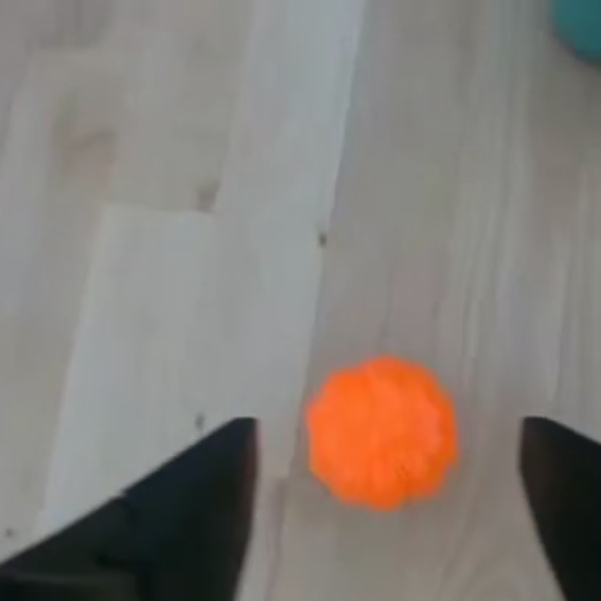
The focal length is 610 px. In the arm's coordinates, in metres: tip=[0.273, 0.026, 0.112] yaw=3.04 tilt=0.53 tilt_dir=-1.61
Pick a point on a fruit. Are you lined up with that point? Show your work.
Fruit: pixel (380, 432)
Where the gripper would land: (381, 452)
Offset right in the image ≈ -0.001 m
Offset up in the image ≈ 0.007 m
Image right, in the arm's axes = (cos(yaw), sin(yaw)) = (cos(3.04), sin(3.04)) = (-0.995, 0.101)
Image up, in the arm's axes = (-sin(yaw), cos(yaw)) = (-0.101, -0.995)
Move = offset right × image right + offset up × image up = -0.001 × (-0.995, 0.101) + 0.007 × (-0.101, -0.995) = (0.000, -0.007) m
New position = tip + move = (0.273, 0.026) + (0.000, -0.007) = (0.273, 0.019) m
Distance to move = √(0.000² + (-0.007)²) = 0.007 m
Lined up (within 0.02 m)? 0.007 < 0.02, so yes
